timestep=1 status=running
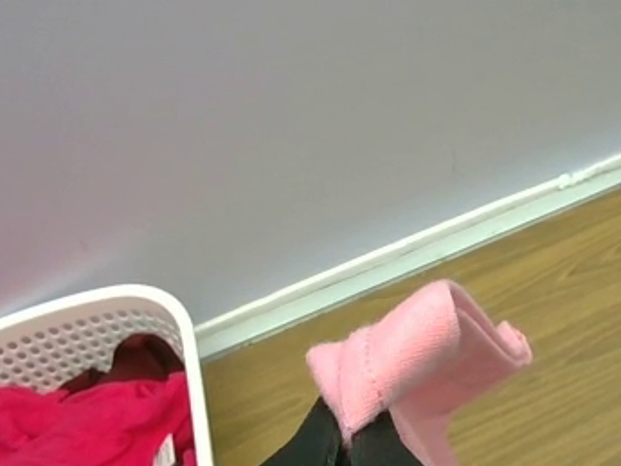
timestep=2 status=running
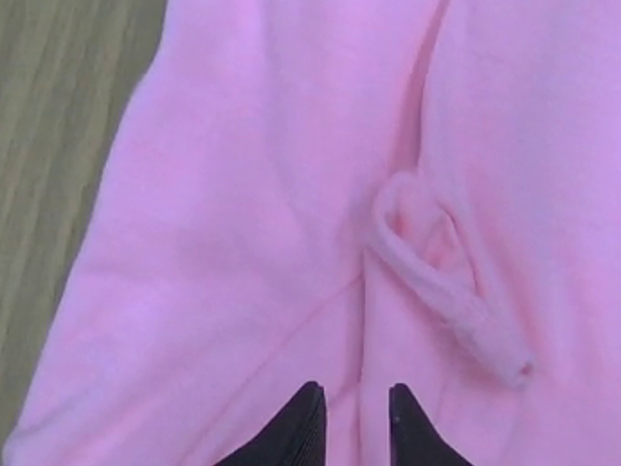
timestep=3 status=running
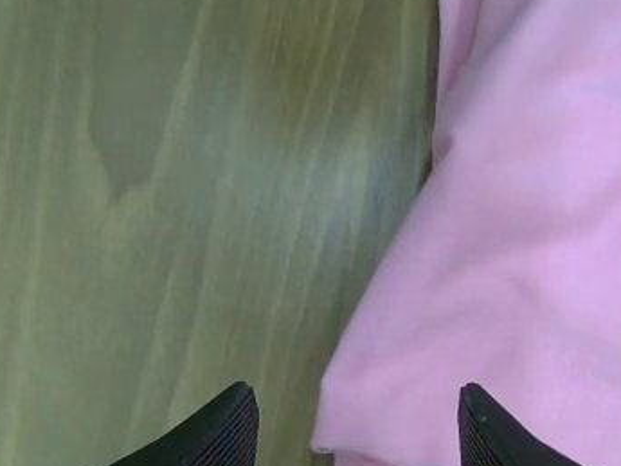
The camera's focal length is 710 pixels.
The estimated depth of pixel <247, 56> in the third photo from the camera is 0.238 m.
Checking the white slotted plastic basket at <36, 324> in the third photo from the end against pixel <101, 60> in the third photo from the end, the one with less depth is pixel <101, 60> in the third photo from the end.
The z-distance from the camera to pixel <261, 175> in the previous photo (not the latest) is 0.229 m.
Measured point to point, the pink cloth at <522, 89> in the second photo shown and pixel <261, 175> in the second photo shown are 0.086 m apart.
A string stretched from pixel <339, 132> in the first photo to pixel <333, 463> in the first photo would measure 0.479 m.
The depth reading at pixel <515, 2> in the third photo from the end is 0.532 m.
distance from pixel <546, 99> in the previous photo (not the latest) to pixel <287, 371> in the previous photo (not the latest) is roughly 0.119 m
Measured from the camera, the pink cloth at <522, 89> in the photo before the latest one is 0.220 m away.
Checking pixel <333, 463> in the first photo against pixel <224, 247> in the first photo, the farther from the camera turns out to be pixel <224, 247> in the first photo.
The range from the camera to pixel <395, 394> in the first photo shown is 0.121 m.
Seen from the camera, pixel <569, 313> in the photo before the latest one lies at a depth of 0.218 m.
